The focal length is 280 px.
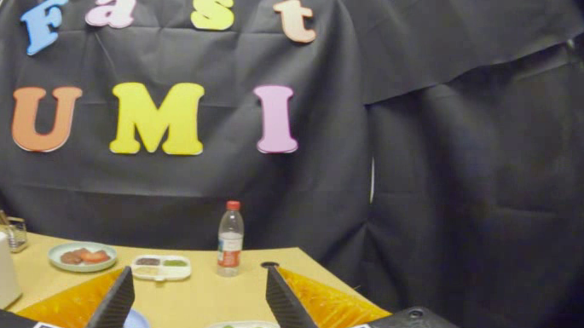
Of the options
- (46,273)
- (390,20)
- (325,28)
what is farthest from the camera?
(325,28)

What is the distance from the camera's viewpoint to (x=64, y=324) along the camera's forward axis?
0.056 m

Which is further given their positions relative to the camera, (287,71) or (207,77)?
(287,71)

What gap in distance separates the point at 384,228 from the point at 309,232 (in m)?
0.314

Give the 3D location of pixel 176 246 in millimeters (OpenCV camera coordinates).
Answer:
(-419, 369, 931)

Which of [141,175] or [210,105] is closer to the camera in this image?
[141,175]

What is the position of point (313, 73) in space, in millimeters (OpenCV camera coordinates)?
(107, -425, 1096)

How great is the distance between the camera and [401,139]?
0.988 meters

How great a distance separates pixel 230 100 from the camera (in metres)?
1.026

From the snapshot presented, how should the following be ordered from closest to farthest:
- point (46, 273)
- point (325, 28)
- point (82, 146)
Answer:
point (46, 273), point (82, 146), point (325, 28)

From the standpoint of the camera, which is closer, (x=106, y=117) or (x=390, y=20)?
(x=106, y=117)

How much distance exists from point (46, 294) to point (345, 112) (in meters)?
1.213

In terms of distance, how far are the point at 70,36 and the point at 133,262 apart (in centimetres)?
109.6

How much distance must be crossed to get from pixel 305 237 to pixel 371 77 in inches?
31.95

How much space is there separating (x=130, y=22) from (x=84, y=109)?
1.580ft

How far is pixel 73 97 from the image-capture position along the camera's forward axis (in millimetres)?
792

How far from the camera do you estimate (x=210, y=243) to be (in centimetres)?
98.2

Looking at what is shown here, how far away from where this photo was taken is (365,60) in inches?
43.84

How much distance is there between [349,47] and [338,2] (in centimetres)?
32.1

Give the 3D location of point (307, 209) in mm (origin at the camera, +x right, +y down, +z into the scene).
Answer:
(69, 209, 1111)

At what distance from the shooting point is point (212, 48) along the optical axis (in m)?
0.998

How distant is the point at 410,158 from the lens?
0.949 meters

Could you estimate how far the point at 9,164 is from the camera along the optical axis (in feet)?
2.127
